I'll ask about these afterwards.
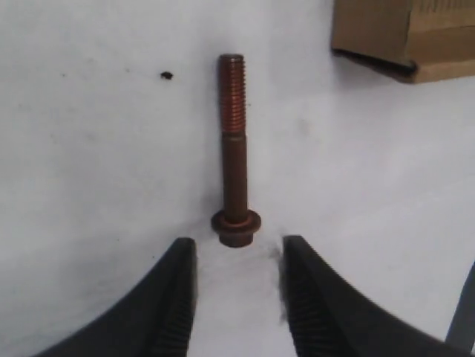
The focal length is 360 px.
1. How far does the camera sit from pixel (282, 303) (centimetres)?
Around 19.9 centimetres.
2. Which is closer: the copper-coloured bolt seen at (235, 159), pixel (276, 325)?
The nearer one is the copper-coloured bolt seen at (235, 159).
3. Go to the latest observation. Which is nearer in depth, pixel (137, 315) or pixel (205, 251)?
Pixel (137, 315), by the look of it.
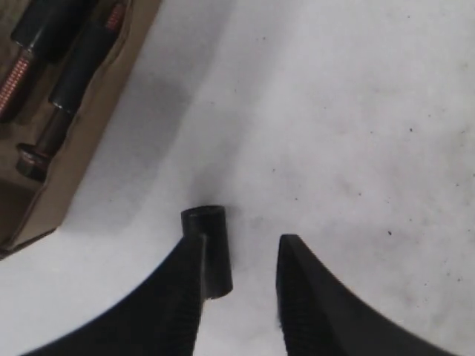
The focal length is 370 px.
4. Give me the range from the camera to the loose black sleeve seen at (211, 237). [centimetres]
Depth: 14.3 centimetres.
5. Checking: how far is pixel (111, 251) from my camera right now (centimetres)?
15.6 centimetres, roughly.
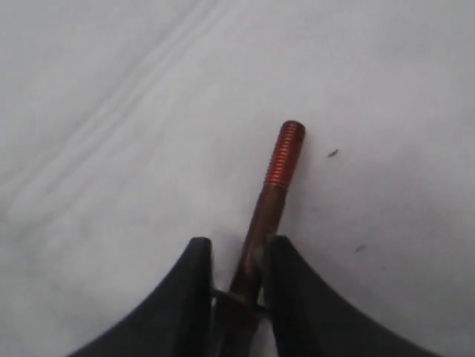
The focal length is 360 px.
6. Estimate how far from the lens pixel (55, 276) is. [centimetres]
Its depth is about 15.7 centimetres.
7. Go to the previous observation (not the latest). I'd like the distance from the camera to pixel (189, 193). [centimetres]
It's roughly 15.6 centimetres from the lens.
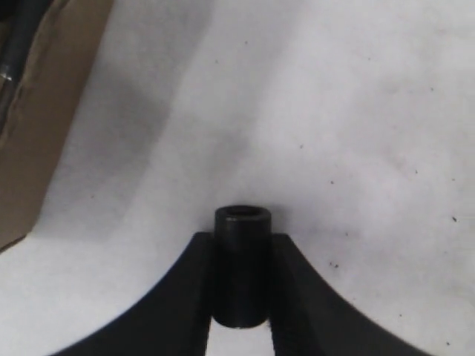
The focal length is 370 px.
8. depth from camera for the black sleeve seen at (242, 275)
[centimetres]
Close to 10.5 centimetres.
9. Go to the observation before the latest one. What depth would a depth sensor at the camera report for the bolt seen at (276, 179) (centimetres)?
The bolt seen at (276, 179) sits about 13.9 centimetres away.
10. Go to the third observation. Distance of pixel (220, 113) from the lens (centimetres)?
Estimated at 15.9 centimetres.
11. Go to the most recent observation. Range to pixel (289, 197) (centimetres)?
12.3 centimetres.
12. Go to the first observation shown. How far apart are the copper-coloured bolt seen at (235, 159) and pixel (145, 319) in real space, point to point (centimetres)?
Roughly 7.3 centimetres in a straight line.
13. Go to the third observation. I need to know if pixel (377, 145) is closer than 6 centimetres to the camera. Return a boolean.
false
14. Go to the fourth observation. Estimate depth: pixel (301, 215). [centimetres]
It's roughly 12.4 centimetres from the lens.
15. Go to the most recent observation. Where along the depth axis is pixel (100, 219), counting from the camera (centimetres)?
Pixel (100, 219) sits about 12.3 centimetres away.
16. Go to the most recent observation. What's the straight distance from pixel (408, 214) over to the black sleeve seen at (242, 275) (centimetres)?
roughly 6.1 centimetres
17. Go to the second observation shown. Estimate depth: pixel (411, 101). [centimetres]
About 15.8 centimetres from the camera.
